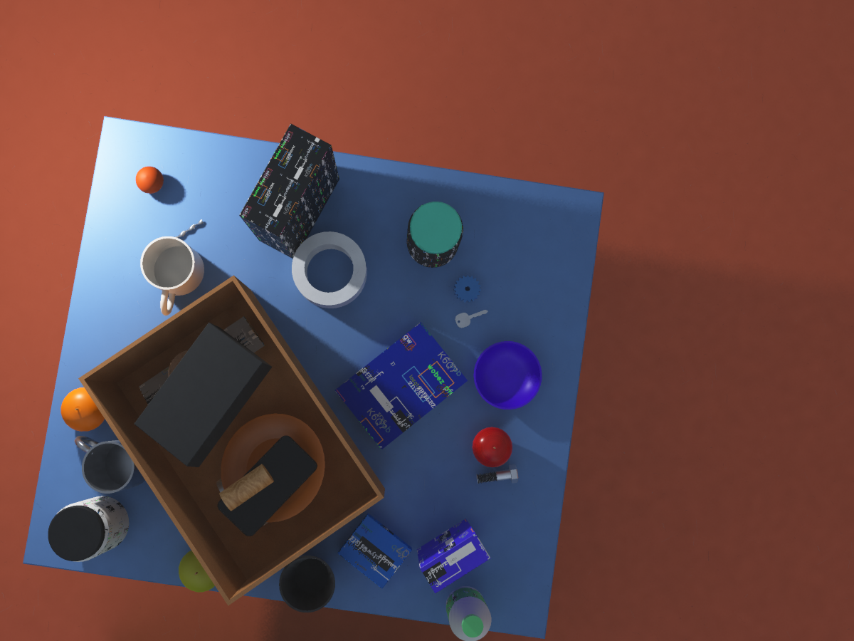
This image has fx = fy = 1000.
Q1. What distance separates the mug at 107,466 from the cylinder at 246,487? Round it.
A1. ~1 ft.

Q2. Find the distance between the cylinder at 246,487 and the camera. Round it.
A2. ~5 ft.

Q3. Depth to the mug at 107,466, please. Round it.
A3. ~5 ft.

